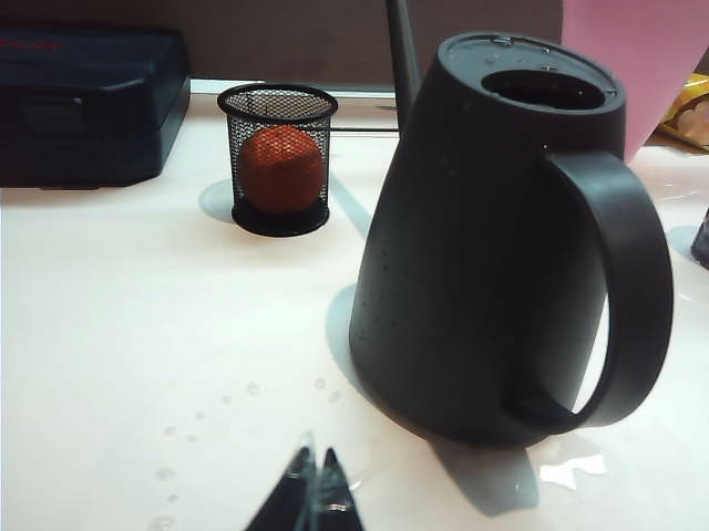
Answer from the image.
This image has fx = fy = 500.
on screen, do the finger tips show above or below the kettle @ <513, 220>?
below
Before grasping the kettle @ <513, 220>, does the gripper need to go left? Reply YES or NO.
NO
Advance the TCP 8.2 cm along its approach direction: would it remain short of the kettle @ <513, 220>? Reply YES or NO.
YES
